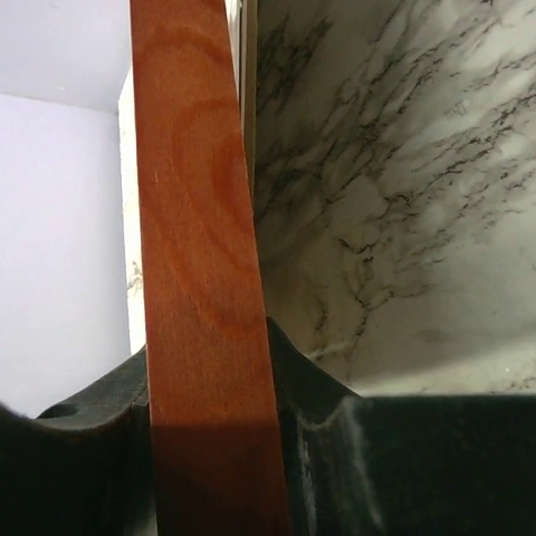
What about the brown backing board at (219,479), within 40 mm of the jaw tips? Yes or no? no
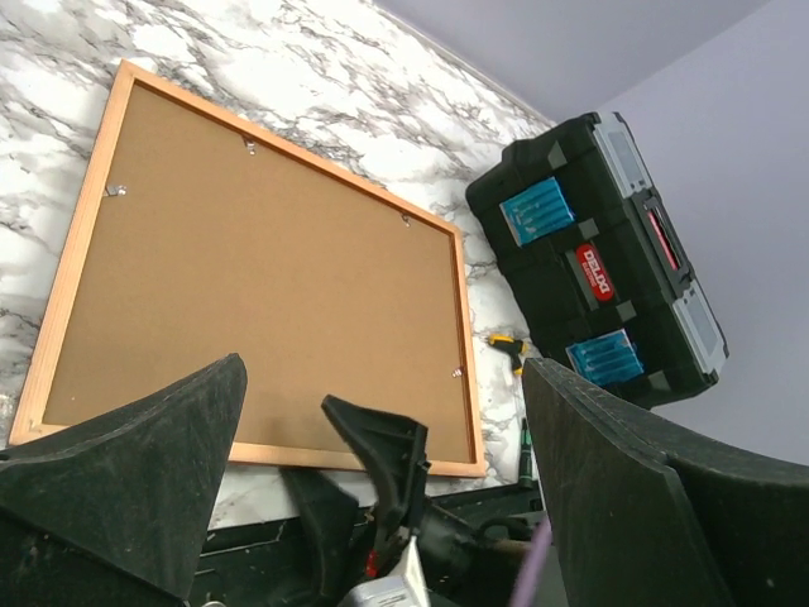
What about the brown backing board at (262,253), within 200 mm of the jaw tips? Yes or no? no
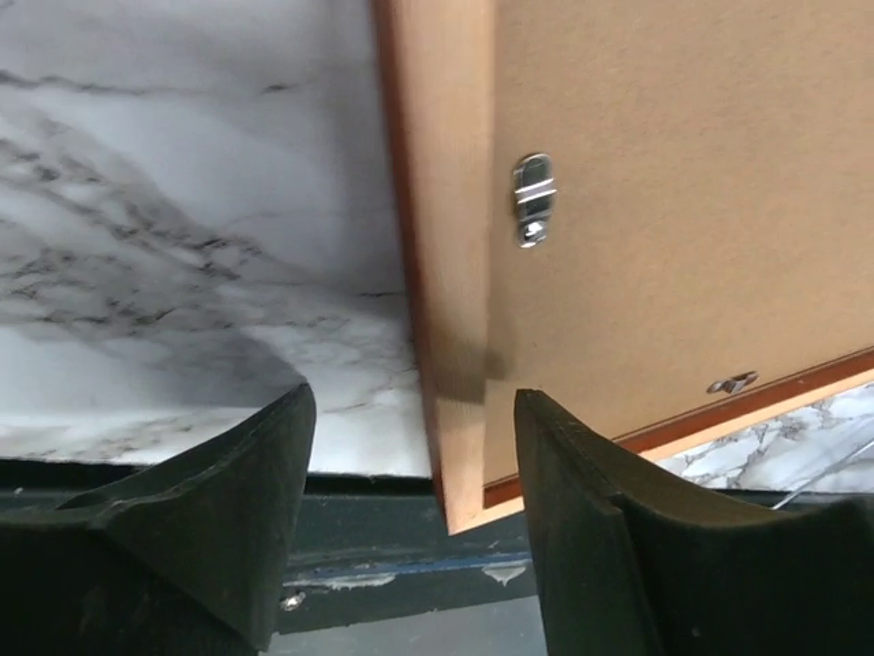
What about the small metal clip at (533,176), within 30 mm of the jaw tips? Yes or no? no
